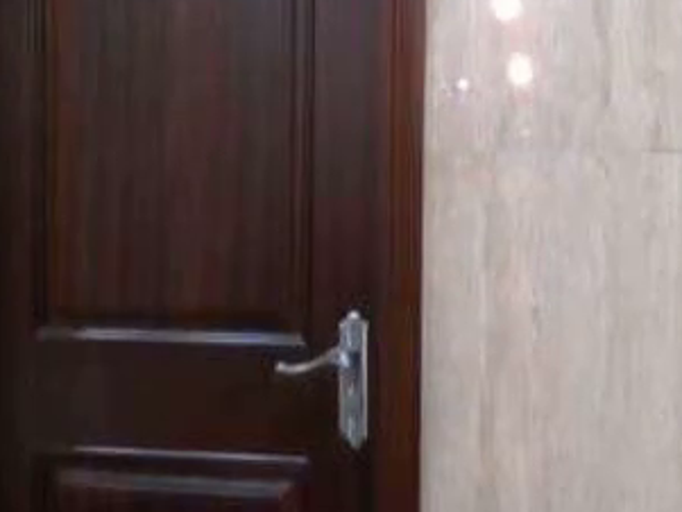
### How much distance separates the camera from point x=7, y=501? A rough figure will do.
About 48 in

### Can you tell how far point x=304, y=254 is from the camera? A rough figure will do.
About 44 in

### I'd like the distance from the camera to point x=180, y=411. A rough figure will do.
About 46 in

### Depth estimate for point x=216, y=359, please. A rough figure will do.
About 45 in

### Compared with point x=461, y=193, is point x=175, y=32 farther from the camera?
Yes

